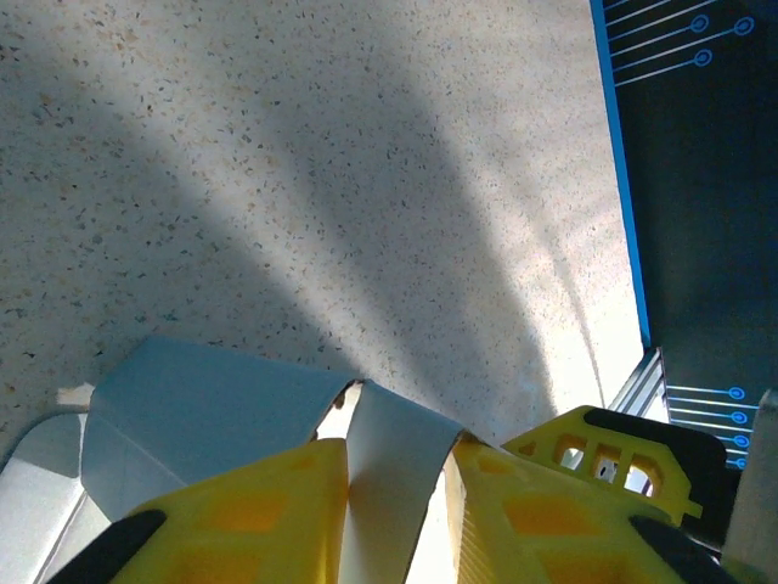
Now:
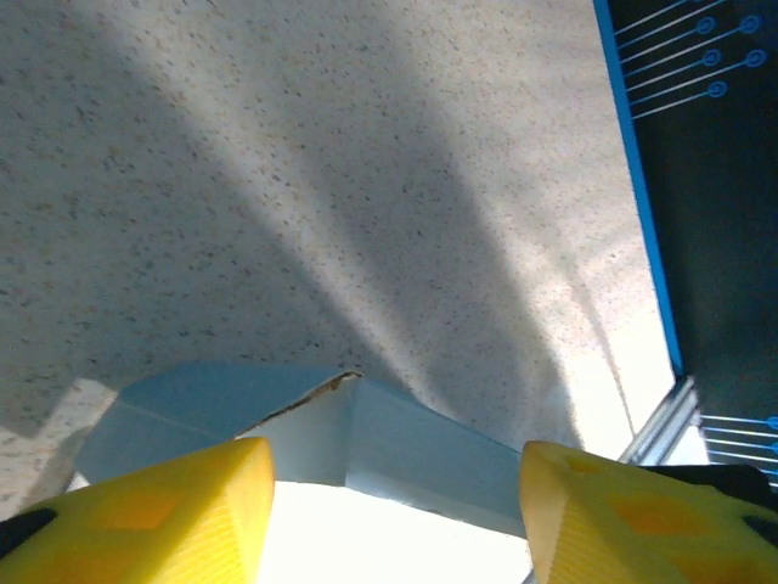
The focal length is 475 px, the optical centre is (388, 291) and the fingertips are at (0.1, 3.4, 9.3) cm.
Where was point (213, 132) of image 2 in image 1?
[171, 81]
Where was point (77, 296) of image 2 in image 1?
[5, 277]
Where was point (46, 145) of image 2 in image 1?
out of view
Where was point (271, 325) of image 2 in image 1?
[243, 307]
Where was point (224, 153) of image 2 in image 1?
[185, 107]
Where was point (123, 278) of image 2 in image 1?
[65, 255]
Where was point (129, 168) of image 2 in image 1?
[67, 121]
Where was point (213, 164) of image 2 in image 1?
[172, 120]
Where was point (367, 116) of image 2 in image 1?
[349, 70]
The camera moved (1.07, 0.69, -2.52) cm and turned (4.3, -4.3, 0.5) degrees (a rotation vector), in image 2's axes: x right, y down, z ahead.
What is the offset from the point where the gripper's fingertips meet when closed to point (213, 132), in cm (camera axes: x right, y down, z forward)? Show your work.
Same point in image 1: (171, 81)
Lens distortion: small
Without the rotation = (171, 81) rotated by (-4.3, 4.3, -0.5) degrees = (217, 129)
Shift in x = 217 − 213 = 4 px, too small to triangulate
Depth ≈ 24.3 cm
Right of the camera ≈ -9.1 cm
Down from the camera ≈ -8.2 cm
Offset = (right, down, depth) − fingertips = (-9.1, -8.2, 24.3) − (0.1, 3.4, 9.3) = (-9.2, -11.6, 15.0) cm
Between the fingers? no
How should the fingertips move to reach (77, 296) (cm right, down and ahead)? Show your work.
Same point in image 1: (5, 277)
Lens distortion: small
Without the rotation = (5, 277) rotated by (-4.3, 4.3, -0.5) degrees = (60, 315)
Shift in y = 315 − 296 = 19 px
Pixels from centre = 315 − 291 = 24 px
Depth = (focal length × move down − pixels from centre × move ahead) ÷ shift = (475 × 0.69 − 24 × (-2.52)) ÷ 19 = (327.75 − (-60.48)) ÷ 19 = 388.23 ÷ 19 = 20.4 cm
Right of the camera ≈ -13.6 cm
Down from the camera ≈ 0.2 cm
Offset = (right, down, depth) − fingertips = (-13.6, 0.2, 20.4) − (0.1, 3.4, 9.3) = (-13.7, -3.2, 11.1) cm
Between the fingers? no
